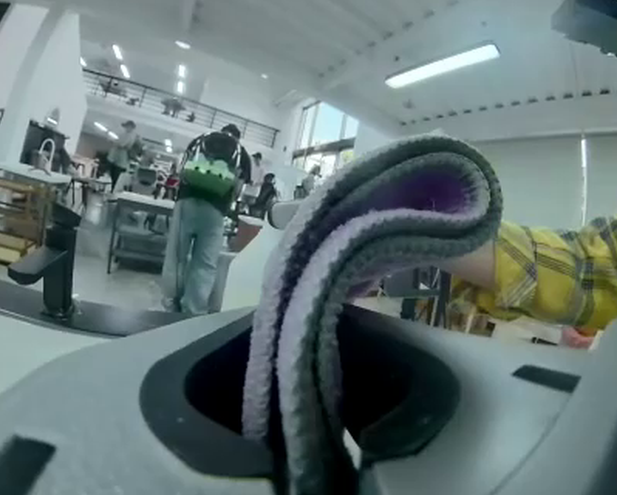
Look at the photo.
Can you tell how far the spot at pixel (184, 226) is from the camera?
Answer:
approximately 4.6 ft
Can you tell how far the spot at pixel (327, 82) is from the camera?
Answer:
approximately 8.8 ft
Can you tell how far the spot at pixel (350, 88) is from the camera?
Answer:
approximately 9.8 ft
Can you tell how far the spot at pixel (480, 133) is from the camera?
Answer:
approximately 9.2 ft
Can you tell how far the spot at pixel (359, 2) is from the camera?
Answer:
approximately 4.4 ft
Can you tell how far the spot at pixel (467, 6) is from the camera?
Answer:
approximately 3.5 ft
Could you estimate how far the spot at pixel (132, 254) is from the camera?
Answer:
approximately 6.8 ft
